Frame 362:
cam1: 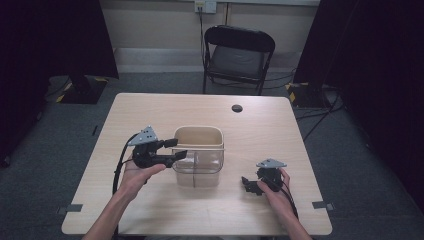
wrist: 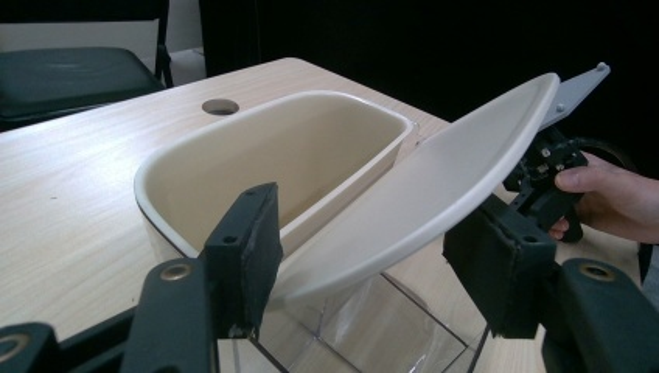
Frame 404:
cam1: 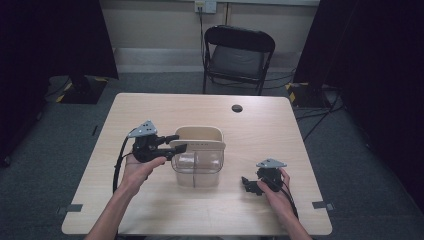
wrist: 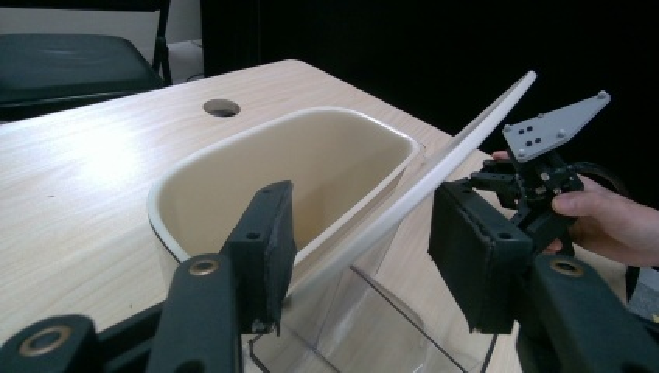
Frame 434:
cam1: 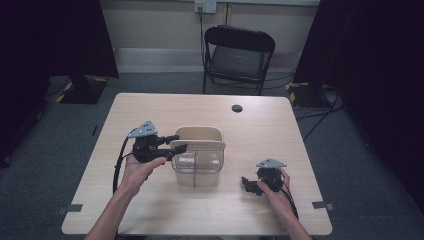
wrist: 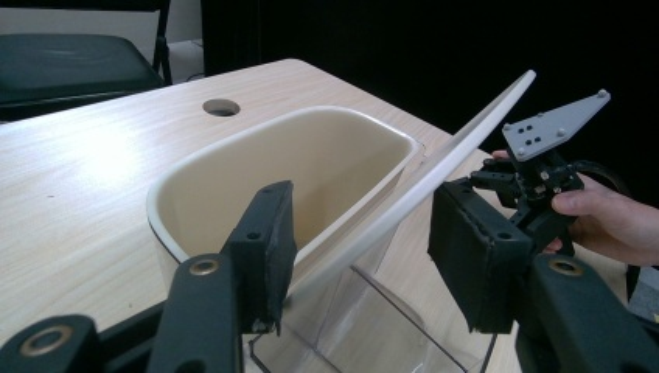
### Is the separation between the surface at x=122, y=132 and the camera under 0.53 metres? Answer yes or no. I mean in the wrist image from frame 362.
Yes

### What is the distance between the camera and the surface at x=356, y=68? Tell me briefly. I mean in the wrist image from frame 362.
1.052 metres from the camera.

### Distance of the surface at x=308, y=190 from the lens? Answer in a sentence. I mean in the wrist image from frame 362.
It's 0.254 metres away.

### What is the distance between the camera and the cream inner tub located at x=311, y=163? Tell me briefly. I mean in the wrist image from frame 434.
0.237 metres or so.

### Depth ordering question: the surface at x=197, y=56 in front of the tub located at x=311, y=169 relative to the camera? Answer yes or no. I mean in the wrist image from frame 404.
No

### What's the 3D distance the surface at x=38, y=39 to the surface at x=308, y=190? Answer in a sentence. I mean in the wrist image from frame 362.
I get 1.604 metres.

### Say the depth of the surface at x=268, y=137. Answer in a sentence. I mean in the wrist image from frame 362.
It's 0.206 metres away.

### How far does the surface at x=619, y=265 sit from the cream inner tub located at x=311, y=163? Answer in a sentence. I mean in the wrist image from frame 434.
That's roughly 0.392 metres.

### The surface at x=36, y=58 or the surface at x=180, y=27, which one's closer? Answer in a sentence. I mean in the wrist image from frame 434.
The surface at x=36, y=58 is nearer.

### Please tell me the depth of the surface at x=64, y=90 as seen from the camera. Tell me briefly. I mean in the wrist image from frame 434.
Roughly 0.836 metres from the viewpoint.

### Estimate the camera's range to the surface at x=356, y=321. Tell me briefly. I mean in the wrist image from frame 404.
Estimated at 0.265 metres.

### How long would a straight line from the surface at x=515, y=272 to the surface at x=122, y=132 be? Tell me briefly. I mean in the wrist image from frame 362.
Roughly 0.427 metres.

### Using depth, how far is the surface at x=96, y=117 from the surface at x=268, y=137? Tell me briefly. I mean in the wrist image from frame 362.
Roughly 0.316 metres.

